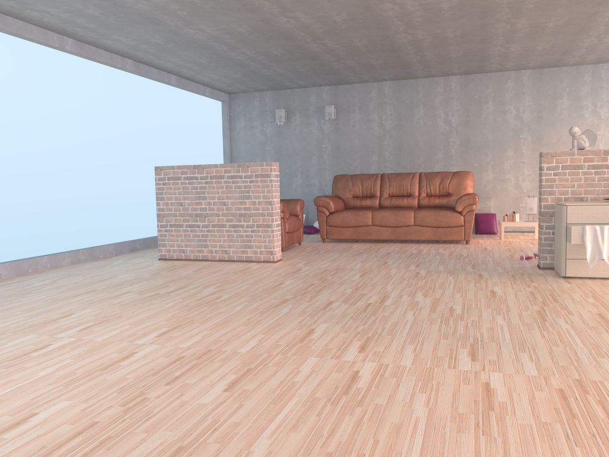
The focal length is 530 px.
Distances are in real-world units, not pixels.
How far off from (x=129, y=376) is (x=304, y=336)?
933 mm

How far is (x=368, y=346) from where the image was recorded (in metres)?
2.62

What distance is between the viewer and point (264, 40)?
603 centimetres

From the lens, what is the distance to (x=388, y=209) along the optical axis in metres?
7.12

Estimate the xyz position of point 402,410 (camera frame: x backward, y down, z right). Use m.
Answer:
(-1.88, 0.65, 0.35)

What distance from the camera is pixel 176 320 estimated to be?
3.23m

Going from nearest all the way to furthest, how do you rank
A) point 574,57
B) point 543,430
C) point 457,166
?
point 543,430, point 574,57, point 457,166

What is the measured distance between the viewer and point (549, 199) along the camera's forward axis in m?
4.70

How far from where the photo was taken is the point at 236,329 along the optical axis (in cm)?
298

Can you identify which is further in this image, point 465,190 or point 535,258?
point 465,190

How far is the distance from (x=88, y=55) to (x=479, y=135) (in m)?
5.69

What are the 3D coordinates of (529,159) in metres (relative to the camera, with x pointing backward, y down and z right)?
(-8.07, -1.05, 3.44)

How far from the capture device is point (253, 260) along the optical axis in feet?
18.4

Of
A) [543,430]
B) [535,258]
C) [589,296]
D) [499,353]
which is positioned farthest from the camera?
[535,258]

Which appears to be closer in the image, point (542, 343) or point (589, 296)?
point (542, 343)

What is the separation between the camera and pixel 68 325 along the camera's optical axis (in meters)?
3.18

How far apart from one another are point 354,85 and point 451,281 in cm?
532

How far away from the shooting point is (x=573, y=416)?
1799 millimetres

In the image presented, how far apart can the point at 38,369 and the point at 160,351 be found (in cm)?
54

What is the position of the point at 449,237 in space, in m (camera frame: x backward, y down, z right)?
(-6.84, 0.12, 1.88)

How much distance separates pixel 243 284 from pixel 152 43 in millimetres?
3328

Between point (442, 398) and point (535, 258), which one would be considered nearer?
point (442, 398)

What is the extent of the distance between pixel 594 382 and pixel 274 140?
25.3ft
